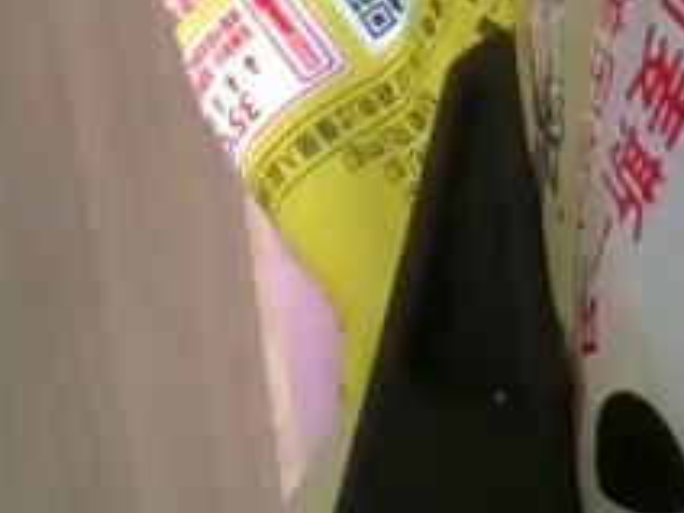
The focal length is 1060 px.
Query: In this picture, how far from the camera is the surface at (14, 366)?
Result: 19.6 inches
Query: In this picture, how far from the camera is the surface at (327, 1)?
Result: 5.4 inches
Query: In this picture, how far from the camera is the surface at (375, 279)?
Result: 5.1 inches
